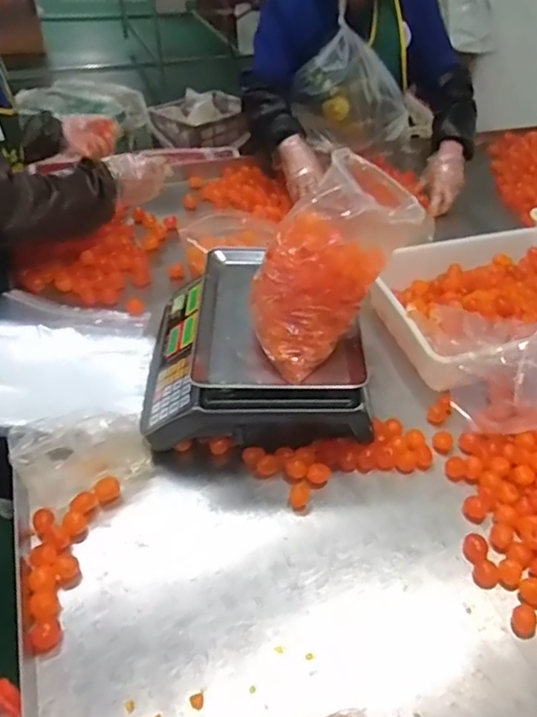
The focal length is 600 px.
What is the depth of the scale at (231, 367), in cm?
92.7
